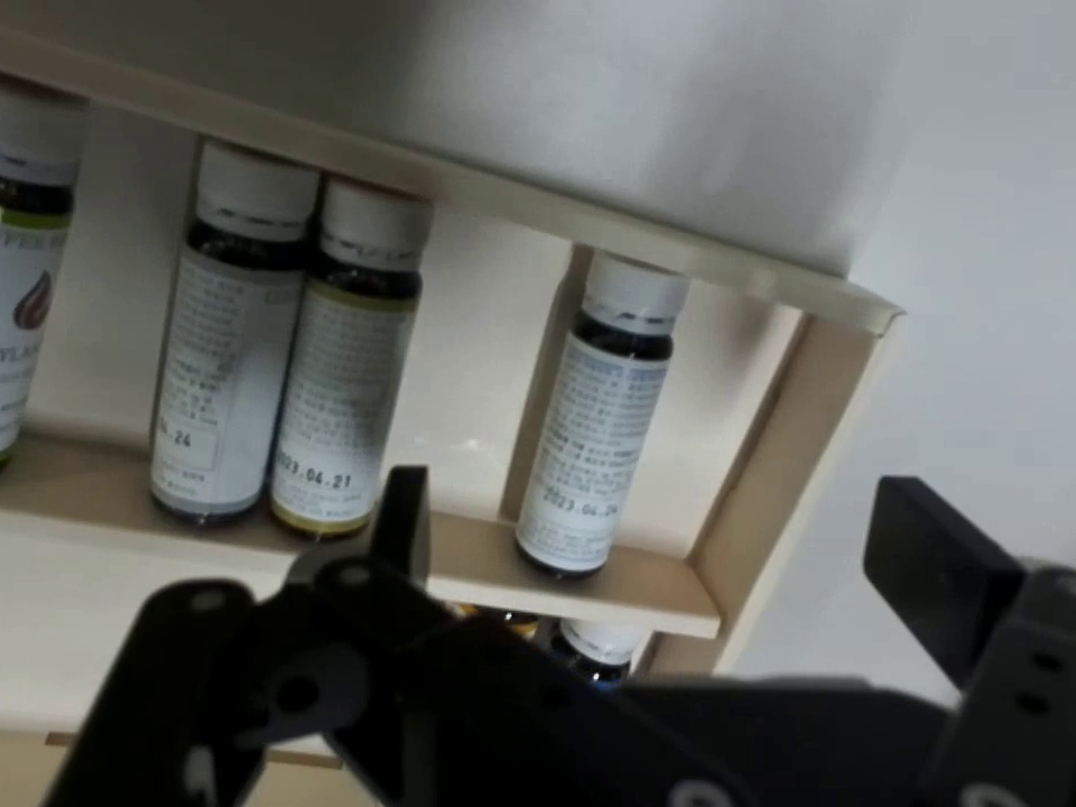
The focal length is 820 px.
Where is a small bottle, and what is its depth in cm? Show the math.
Position in the image: (249, 248)
Edge pixels: (193, 521), (266, 156)
Apparent span = √((266 − 193)² + (521 − 156)²) = 372 px
True span ≈ 7.8 cm
Distance from the camera = focal length × true span ÷ apparent span = 820 × 7.8 ÷ 372 = 17.2 cm
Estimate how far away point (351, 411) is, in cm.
17.3
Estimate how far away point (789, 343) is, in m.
0.206
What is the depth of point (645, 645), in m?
0.240
